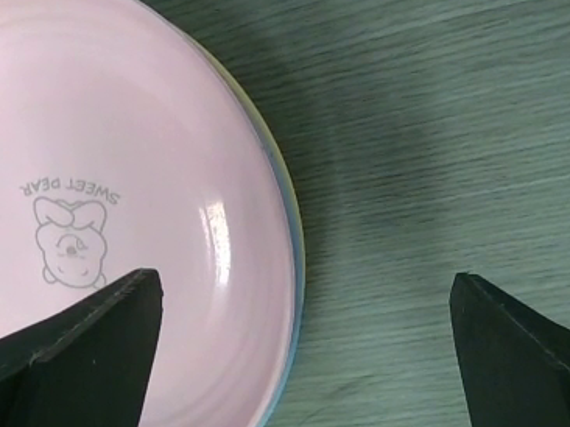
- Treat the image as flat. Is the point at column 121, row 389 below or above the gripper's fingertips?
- Below.
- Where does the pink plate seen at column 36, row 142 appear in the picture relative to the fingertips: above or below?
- Above.
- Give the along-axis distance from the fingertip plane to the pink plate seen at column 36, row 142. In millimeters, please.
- Around 85 millimeters.
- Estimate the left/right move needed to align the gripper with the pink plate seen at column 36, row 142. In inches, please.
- 4.0 inches to the left.
